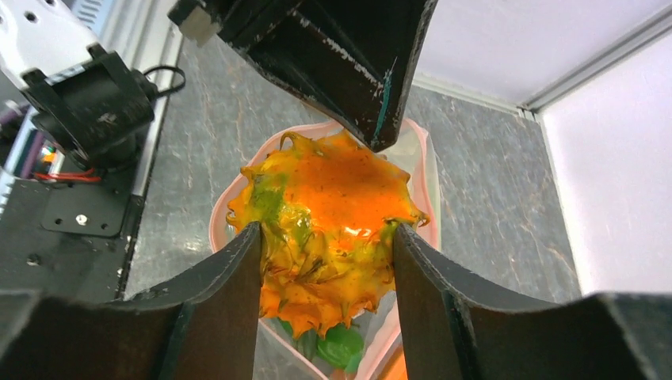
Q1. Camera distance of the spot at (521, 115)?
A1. 70.9 centimeters

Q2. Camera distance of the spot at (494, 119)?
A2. 66.9 centimeters

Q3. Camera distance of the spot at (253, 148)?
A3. 45.8 centimeters

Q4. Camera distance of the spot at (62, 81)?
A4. 25.5 centimeters

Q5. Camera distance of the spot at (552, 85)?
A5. 71.4 centimeters

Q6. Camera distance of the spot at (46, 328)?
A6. 3.6 centimeters

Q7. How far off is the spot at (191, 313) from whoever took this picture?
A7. 6.3 centimeters

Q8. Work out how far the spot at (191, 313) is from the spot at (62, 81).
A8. 28.2 centimeters

